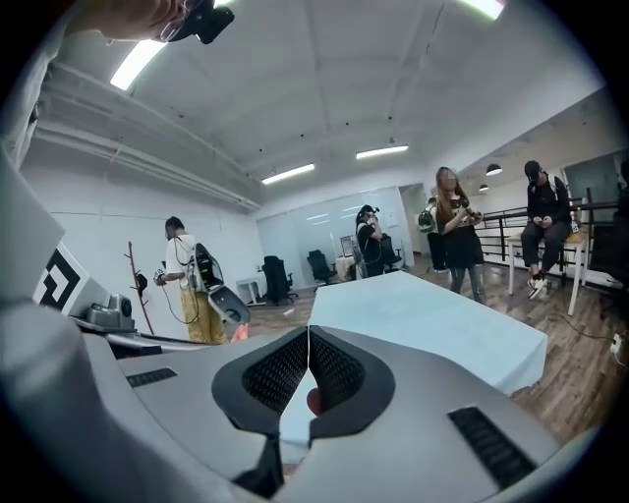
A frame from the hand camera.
Determine whether the point at [270, 289] is located at a distance greater than 2 metres from the camera. (Y/N) Answer: Y.
How much farther than the point at [199, 214] is the point at [349, 191] from the camera? Measure in m. Leave out the unit. Answer: 1.46
Tell me if the point at [439, 190] is nearer to the camera than 2.5 metres. (Y/N) Answer: Y.
Give an estimate of the distance between the point at [403, 344] and the point at [270, 289]. Measure in m. Leave out the unit. Answer: 2.97
What distance separates the point at [403, 344] from the camera? Measure in m. Leave out the unit. Answer: 0.41
Measure how far the point at [349, 191] and the point at [439, 190] are from each other. Measure in m. Leave out the unit. Answer: 3.07
how far between the point at [199, 214] and the point at [268, 217]
Measure in m. Leave out the unit. Answer: 1.98
